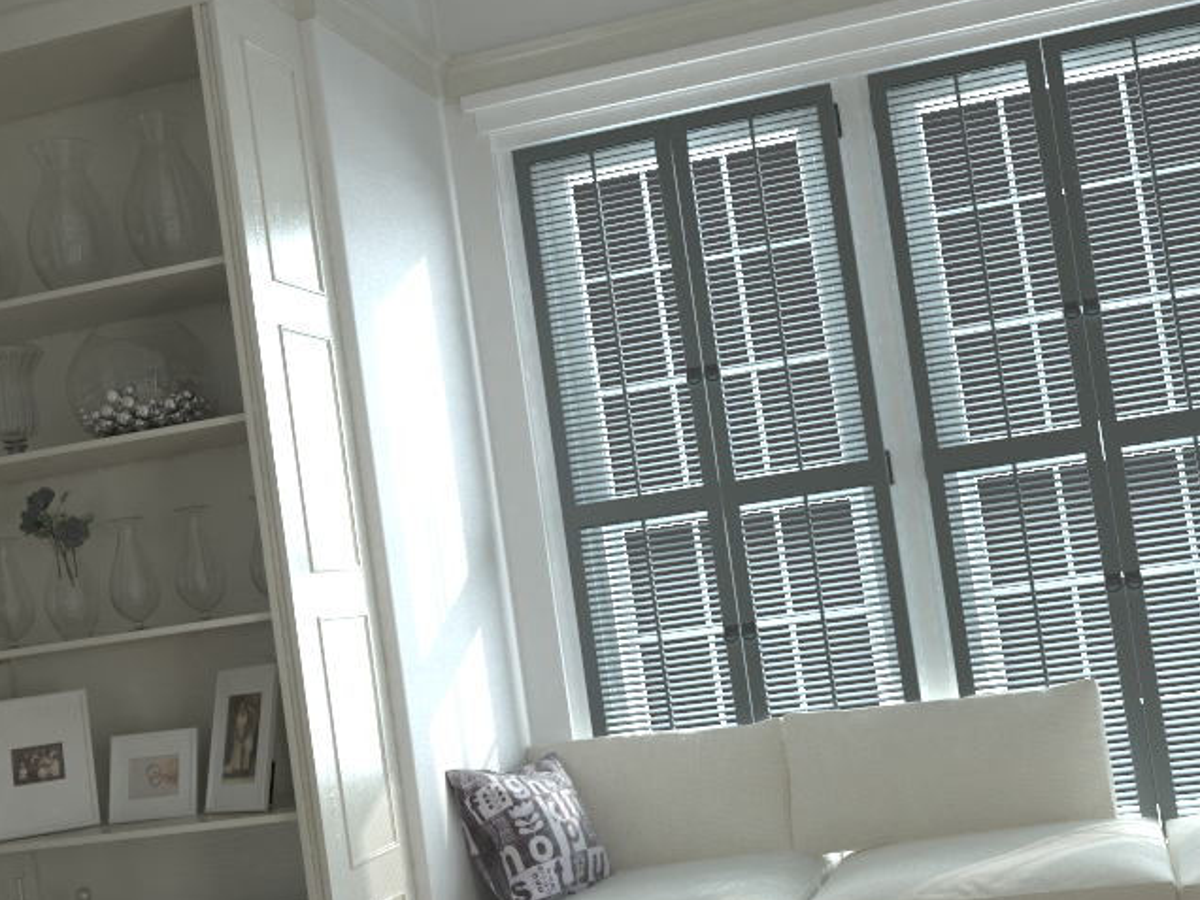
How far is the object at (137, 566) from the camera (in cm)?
367.3
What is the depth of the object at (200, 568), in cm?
363.3
